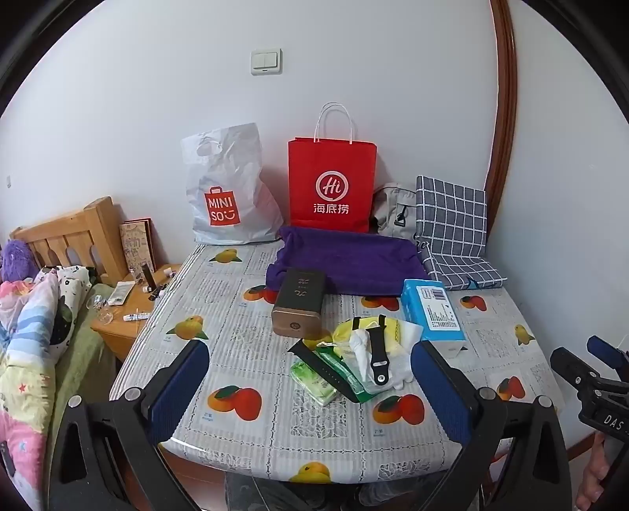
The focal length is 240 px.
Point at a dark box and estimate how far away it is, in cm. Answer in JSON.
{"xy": [301, 303], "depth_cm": 39.7}
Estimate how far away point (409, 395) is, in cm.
32.3
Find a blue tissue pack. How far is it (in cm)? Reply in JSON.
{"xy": [432, 314], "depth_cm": 38.4}
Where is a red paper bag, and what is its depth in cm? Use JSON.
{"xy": [331, 184], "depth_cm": 60.4}
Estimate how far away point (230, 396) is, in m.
0.316
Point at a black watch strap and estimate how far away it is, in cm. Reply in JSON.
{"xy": [377, 354], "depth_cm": 33.5}
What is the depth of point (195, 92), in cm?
52.4
